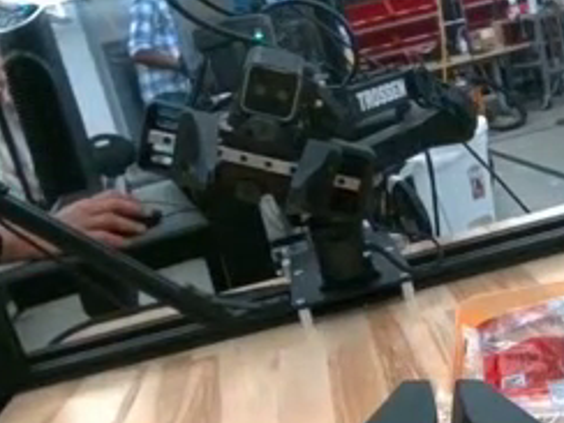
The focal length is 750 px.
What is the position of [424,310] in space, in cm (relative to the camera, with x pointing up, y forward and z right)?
(-9.8, 71.8, 14.1)

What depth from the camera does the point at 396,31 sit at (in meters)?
4.795

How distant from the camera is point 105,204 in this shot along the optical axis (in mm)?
1268

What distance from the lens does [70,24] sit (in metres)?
4.272

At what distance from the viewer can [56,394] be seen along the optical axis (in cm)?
78.0

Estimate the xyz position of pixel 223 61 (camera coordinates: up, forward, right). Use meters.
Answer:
(0.136, 0.712, -0.051)

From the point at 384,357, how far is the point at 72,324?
507 millimetres

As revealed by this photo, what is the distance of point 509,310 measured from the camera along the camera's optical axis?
457mm

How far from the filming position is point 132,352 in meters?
0.815

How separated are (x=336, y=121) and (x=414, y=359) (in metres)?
0.238

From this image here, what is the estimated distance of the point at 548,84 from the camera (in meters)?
4.890

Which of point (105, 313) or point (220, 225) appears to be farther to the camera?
point (220, 225)

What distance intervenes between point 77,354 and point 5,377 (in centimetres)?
7.6

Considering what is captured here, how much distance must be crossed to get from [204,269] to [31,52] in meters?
0.800

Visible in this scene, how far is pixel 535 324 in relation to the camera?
1.363 ft

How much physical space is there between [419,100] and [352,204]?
0.870ft

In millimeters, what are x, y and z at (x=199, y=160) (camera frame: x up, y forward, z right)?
(38, 604, -62)

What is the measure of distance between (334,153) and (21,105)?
1325 mm

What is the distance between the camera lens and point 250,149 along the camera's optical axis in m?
0.636
